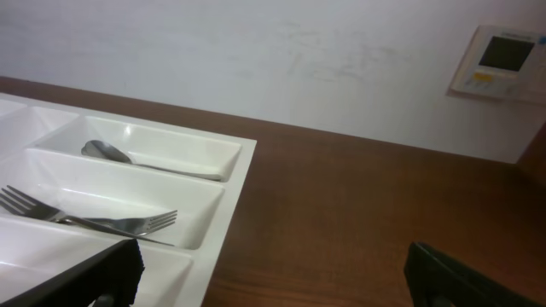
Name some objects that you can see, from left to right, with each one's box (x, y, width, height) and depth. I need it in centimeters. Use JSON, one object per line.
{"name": "silver fork", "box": [0, 185, 172, 61], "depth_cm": 29.6}
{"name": "white cutlery tray", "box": [0, 94, 256, 213], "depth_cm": 34.2}
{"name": "silver spoon", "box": [81, 140, 142, 41], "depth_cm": 39.6}
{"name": "silver fork", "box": [84, 211, 93, 24], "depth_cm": 30.7}
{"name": "white wall thermostat", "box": [451, 26, 95, 78], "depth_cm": 52.6}

